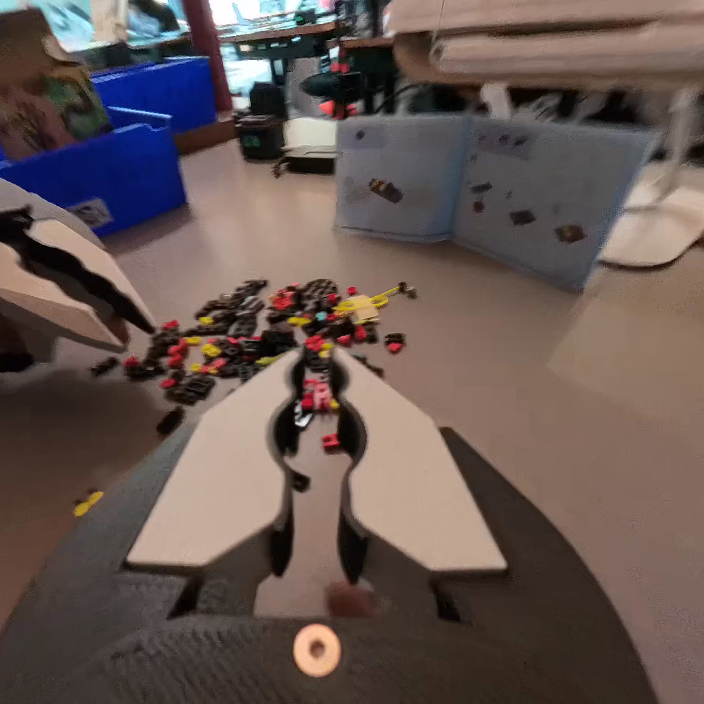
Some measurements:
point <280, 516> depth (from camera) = 6.8 centimetres.
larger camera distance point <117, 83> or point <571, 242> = Point <117, 83>.
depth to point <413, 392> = 24.7 centimetres.
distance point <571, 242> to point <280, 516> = 31.2 centimetres.
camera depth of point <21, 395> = 27.2 centimetres.
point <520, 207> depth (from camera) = 33.0 centimetres.
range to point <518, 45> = 30.4 centimetres.
